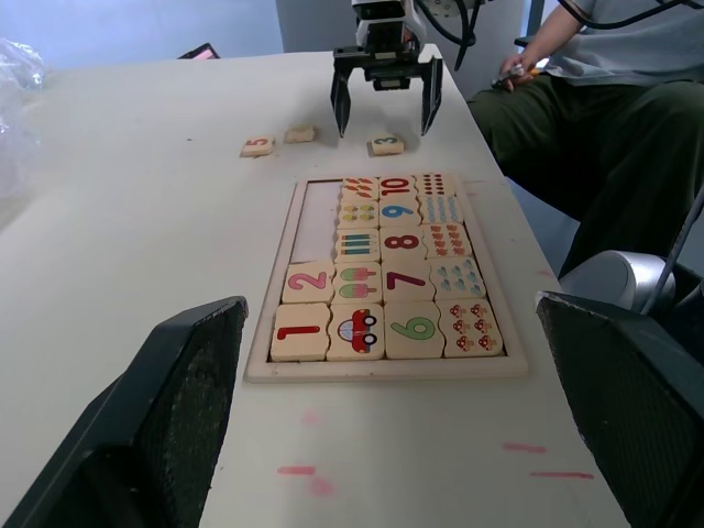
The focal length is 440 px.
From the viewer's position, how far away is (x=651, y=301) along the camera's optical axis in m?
0.401

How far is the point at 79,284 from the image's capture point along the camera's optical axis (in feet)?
0.880

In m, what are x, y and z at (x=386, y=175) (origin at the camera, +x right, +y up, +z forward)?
(0.028, 0.072, 0.357)

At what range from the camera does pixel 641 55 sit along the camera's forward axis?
92.7cm

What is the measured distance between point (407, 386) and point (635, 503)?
130 mm

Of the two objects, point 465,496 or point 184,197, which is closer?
point 465,496

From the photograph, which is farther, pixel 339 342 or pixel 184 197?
pixel 184 197

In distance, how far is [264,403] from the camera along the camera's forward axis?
0.193 m

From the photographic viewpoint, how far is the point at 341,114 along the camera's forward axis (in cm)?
41.9

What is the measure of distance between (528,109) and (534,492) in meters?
1.017

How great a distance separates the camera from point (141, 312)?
0.244 meters

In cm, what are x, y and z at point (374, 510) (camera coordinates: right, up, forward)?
(0.8, -8.9, 15.5)

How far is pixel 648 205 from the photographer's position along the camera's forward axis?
815mm

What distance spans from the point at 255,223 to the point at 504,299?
0.176 meters

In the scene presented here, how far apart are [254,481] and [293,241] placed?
15.7 centimetres

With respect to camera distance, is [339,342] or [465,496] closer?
[465,496]

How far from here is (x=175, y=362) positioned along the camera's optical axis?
66mm

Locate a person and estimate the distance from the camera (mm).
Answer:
[594,100], 966 mm
